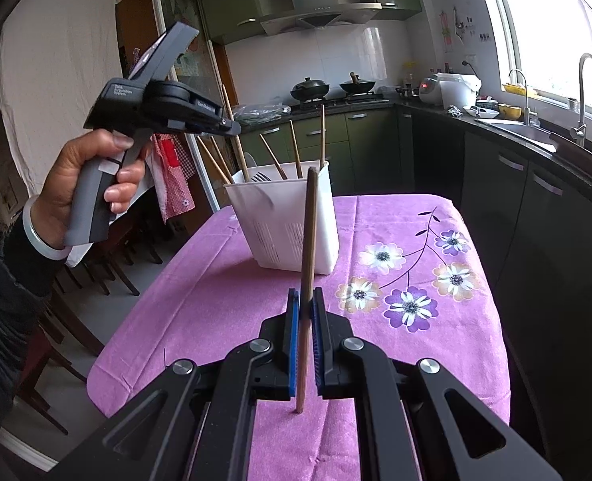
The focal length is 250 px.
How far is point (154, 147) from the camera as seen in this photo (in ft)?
3.63

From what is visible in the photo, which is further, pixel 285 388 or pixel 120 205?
pixel 120 205

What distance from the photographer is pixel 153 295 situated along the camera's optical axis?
414 millimetres

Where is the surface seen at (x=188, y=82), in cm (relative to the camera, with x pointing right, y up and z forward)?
(-66.0, 95.8, 116.1)

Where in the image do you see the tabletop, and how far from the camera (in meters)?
(207, 295), 0.386 meters

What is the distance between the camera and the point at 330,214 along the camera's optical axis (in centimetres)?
32.7

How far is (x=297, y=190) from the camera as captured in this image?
0.29 m

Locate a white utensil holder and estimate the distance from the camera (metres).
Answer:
(283,223), 0.329 metres

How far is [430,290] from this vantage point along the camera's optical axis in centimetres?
29.2

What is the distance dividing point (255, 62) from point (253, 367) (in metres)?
2.41

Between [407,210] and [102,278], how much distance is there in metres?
2.65

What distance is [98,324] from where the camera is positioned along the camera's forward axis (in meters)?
1.40

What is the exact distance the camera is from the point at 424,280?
0.31 meters

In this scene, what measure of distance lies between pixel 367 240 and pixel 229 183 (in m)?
0.24

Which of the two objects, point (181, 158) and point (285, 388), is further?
point (181, 158)

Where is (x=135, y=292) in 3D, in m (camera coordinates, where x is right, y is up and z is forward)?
(-1.254, -0.408, 1.589)

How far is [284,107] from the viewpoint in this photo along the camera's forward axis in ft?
5.62

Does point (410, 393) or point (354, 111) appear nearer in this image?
point (410, 393)

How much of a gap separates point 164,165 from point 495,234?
5.324ft
